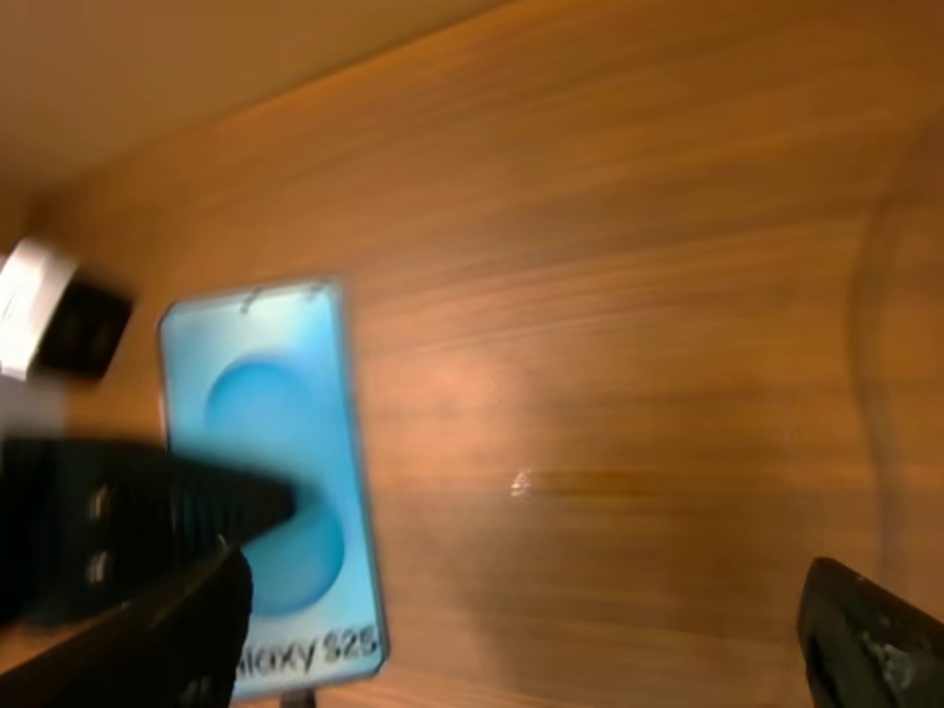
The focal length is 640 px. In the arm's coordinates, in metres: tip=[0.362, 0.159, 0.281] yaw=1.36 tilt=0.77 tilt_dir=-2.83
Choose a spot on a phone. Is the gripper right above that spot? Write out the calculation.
Phone: at (252, 345)
Spot straight below the gripper: (758, 522)
Offset right in the image ≈ -0.161 m
Offset up in the image ≈ 0.071 m
Image right, in the arm's axes = (cos(yaw), sin(yaw)) = (cos(1.36), sin(1.36)) = (0.209, 0.978)
Image up, in the arm's axes = (-sin(yaw), cos(yaw)) = (-0.978, 0.209)
Move = offset right * image right + offset up * image up = -0.161 * (0.209, 0.978) + 0.071 * (-0.978, 0.209) = (-0.103, -0.143) m
New position = tip + move = (0.362, 0.159) + (-0.103, -0.143) = (0.259, 0.016) m
Length of the move = sqrt((-0.103)^2 + (-0.143)^2) = 0.176 m
Lined up (within 0.02 m)? 0.176 >= 0.02, so no
